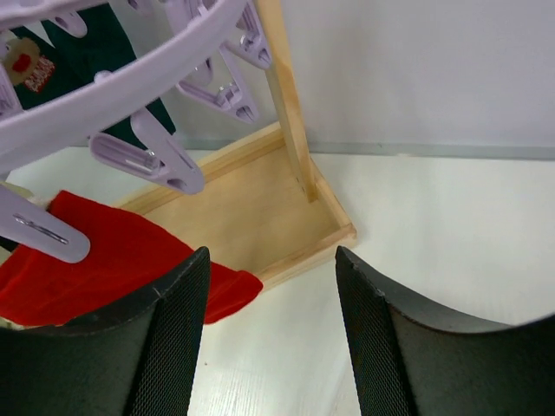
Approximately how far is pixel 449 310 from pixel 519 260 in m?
0.462

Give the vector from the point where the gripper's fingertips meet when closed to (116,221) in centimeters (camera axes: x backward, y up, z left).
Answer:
(-3.5, 1.4, 8.5)

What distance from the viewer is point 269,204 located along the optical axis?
547mm

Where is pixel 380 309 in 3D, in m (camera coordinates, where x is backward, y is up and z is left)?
(-0.088, -0.026, -0.027)

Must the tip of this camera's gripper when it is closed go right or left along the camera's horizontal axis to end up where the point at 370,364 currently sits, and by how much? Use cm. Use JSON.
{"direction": "right", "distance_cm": 2.9}

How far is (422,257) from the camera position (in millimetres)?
472

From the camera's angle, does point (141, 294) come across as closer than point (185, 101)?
Yes

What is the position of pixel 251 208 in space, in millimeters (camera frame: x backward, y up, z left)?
(-551, 1, 40)

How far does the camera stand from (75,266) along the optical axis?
173mm

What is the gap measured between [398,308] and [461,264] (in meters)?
0.440

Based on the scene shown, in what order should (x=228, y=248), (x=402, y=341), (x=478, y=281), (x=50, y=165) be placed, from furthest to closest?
(x=50, y=165), (x=228, y=248), (x=478, y=281), (x=402, y=341)

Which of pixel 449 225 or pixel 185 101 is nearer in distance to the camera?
pixel 449 225

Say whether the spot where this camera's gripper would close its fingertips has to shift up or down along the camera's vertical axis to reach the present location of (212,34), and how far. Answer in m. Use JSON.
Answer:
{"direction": "up", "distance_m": 0.098}

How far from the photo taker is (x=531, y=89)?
1.437ft

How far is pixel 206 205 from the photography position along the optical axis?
57.0 centimetres

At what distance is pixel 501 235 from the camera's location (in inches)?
18.34

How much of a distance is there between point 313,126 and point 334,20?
190 mm

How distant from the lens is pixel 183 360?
105 mm

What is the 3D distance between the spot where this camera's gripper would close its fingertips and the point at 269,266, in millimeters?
317

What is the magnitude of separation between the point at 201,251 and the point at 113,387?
0.080 metres

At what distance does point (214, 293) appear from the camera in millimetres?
285

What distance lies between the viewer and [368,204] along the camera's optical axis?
0.524m

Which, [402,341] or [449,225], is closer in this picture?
[402,341]

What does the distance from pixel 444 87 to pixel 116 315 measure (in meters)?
0.502

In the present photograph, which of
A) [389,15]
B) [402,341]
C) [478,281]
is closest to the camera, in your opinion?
[402,341]

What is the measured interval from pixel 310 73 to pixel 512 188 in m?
0.339

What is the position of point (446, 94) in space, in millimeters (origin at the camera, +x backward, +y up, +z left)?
(-467, 160, -236)
